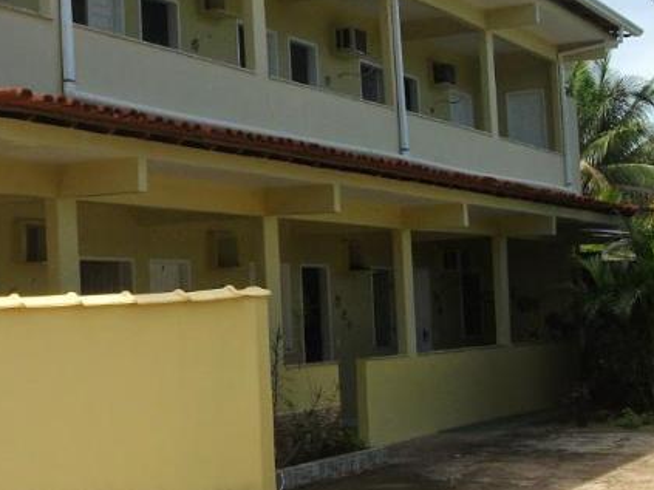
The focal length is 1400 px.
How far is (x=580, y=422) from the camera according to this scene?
1935cm

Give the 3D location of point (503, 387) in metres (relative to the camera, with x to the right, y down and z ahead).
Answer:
(2.41, 1.97, 19.92)

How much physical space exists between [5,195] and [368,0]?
10149 mm

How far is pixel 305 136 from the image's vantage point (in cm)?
1607

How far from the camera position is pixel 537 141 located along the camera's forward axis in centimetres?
2536

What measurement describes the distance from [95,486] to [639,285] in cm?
1207

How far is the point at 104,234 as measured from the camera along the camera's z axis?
15661 millimetres

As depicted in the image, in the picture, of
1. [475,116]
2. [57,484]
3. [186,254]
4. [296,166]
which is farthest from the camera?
[475,116]

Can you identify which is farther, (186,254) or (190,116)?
(186,254)

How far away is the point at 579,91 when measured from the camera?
128ft

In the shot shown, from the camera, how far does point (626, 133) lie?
38755 millimetres

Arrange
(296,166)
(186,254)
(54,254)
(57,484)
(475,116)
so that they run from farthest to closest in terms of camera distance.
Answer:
(475,116) > (186,254) > (296,166) > (54,254) > (57,484)

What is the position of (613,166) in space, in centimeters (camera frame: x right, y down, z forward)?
(750, -210, 3816)

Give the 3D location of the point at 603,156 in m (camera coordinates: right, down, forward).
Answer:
(7.38, -2.39, 38.80)

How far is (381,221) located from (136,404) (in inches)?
338

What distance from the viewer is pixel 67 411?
8.75 metres

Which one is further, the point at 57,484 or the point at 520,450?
the point at 520,450

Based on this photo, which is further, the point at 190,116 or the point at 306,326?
the point at 306,326

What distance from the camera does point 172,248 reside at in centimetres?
1675

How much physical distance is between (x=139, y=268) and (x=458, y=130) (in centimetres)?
619

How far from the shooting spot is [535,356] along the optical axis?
2109 cm

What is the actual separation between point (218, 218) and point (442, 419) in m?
3.84

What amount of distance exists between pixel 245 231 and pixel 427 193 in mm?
2230
